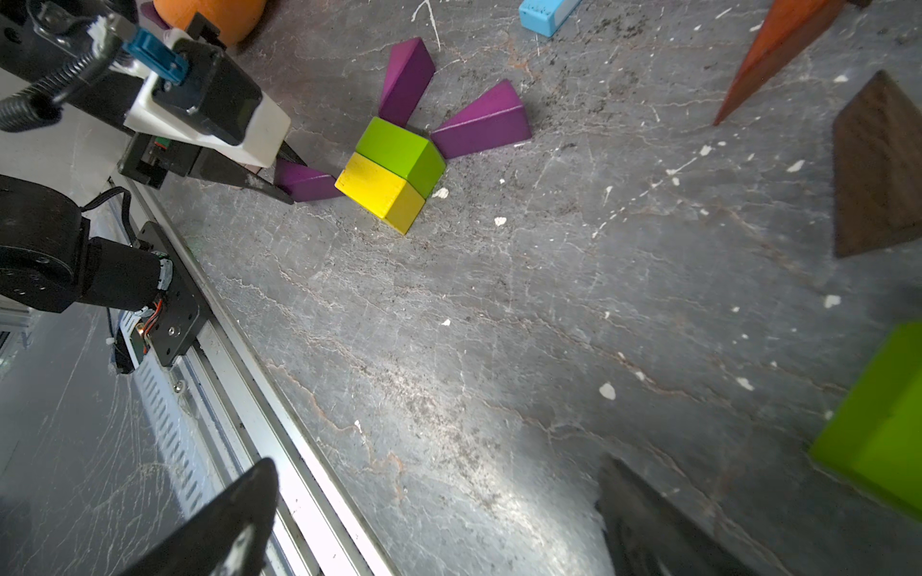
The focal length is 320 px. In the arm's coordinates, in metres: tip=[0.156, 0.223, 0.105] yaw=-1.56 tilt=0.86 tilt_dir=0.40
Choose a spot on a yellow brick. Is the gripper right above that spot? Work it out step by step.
Yellow brick: at (366, 183)
Where the gripper would land: (517, 439)
Error right in the image ≈ -0.090 m
Error up in the image ≈ 0.157 m
Image right, in the arm's axes = (cos(yaw), sin(yaw)) = (cos(-1.56), sin(-1.56)) = (0.011, -1.000)
Image up, in the arm's axes = (-sin(yaw), cos(yaw)) = (1.000, 0.011)
Move = error right × image right + error up × image up = -0.090 × (0.011, -1.000) + 0.157 × (1.000, 0.011) = (0.156, 0.092) m
Goal = tip + move = (0.156, 0.223) + (0.156, 0.092) = (0.312, 0.315) m
Distance to move = √(0.156² + 0.092²) = 0.181 m
Lined up (within 0.02 m)? 0.181 ≥ 0.02, so no
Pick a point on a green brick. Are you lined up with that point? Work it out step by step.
Green brick: at (392, 147)
Where the gripper would land: (517, 439)
Error right in the image ≈ -0.070 m
Error up in the image ≈ 0.179 m
Image right, in the arm's axes = (cos(yaw), sin(yaw)) = (cos(-1.56), sin(-1.56)) = (0.011, -1.000)
Image up, in the arm's axes = (-sin(yaw), cos(yaw)) = (1.000, 0.011)
Move = error right × image right + error up × image up = -0.070 × (0.011, -1.000) + 0.179 × (1.000, 0.011) = (0.178, 0.072) m
Goal = tip + move = (0.156, 0.223) + (0.178, 0.072) = (0.334, 0.295) m
Distance to move = √(0.178² + 0.072²) = 0.192 m
Lined up (within 0.02 m)? 0.192 ≥ 0.02, so no
